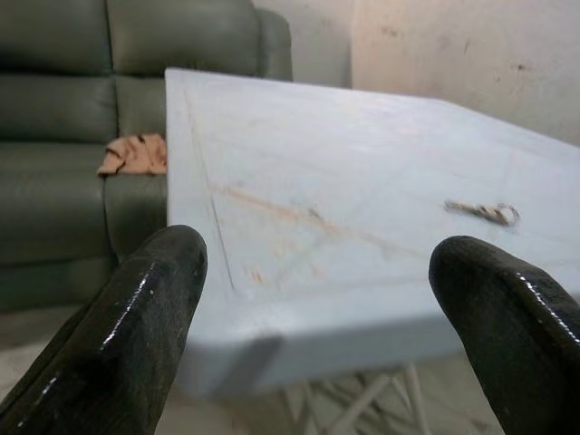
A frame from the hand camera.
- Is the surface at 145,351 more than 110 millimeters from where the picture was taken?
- No.
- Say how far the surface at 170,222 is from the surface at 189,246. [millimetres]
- 169 millimeters.
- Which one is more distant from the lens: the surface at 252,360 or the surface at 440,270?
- The surface at 252,360.
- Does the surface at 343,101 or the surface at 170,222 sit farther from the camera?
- The surface at 343,101.
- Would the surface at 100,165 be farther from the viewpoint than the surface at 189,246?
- Yes.
